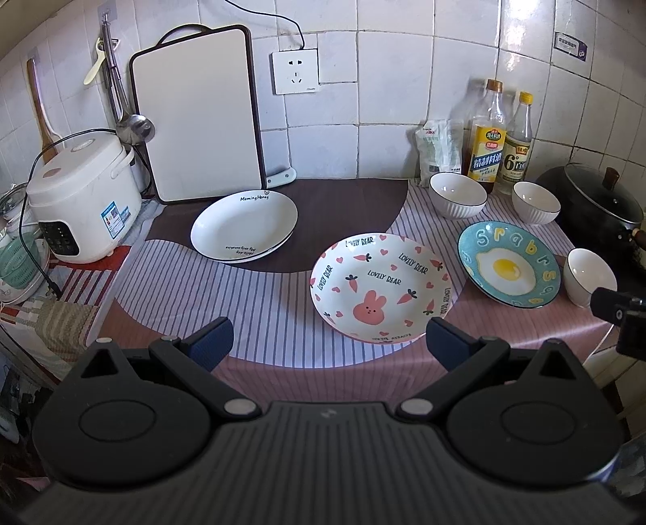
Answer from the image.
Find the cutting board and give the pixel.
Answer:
(197, 113)
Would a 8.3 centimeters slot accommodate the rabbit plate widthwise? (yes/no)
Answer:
no
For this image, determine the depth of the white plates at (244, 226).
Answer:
55.8 centimeters
